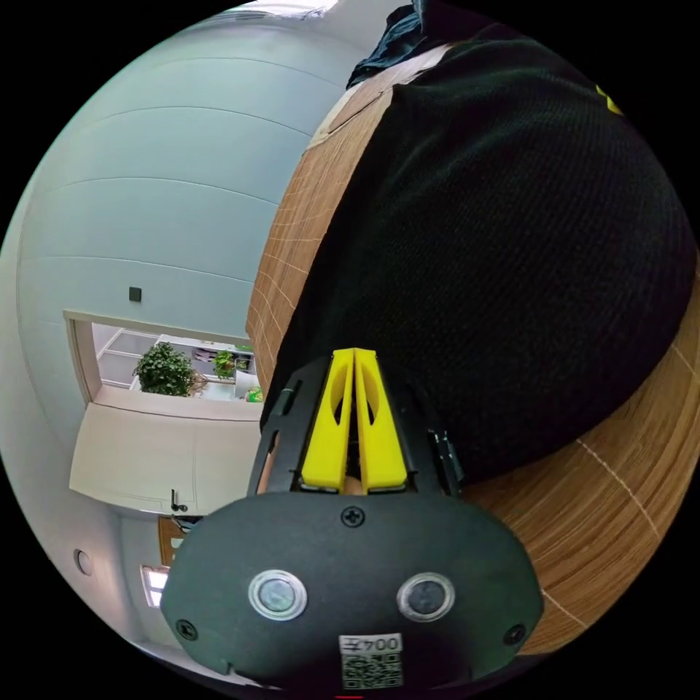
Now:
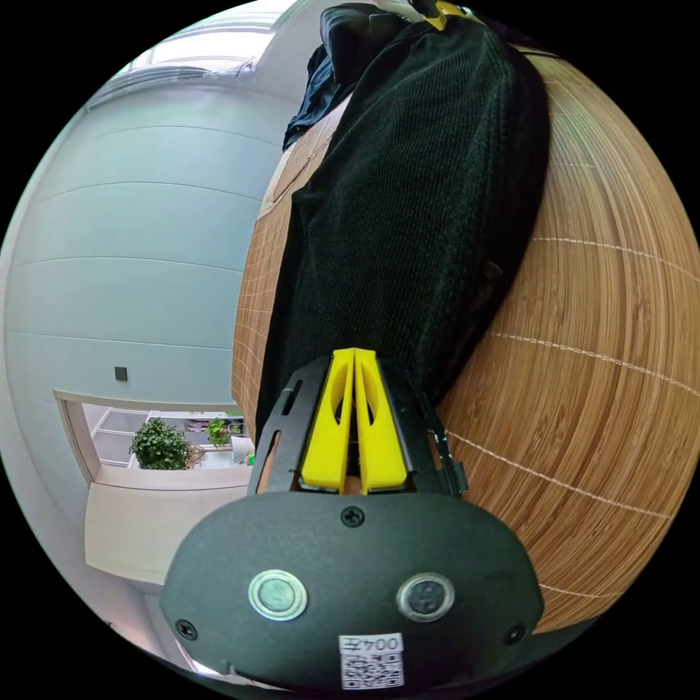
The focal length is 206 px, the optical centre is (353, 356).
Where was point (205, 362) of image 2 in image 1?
[223, 291]
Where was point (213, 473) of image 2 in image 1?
[212, 404]
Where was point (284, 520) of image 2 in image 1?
on the gripper
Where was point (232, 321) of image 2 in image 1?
[258, 254]
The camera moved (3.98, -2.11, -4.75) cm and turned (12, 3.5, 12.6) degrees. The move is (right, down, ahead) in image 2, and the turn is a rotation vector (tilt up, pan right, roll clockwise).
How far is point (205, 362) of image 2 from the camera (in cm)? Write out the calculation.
Same point in image 1: (223, 291)
Lens distortion: too large to triangulate
Estimated depth ≈ 132.0 cm
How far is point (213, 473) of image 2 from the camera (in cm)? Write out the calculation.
Same point in image 1: (212, 404)
Lens distortion: too large to triangulate
Estimated depth ≈ 178.7 cm
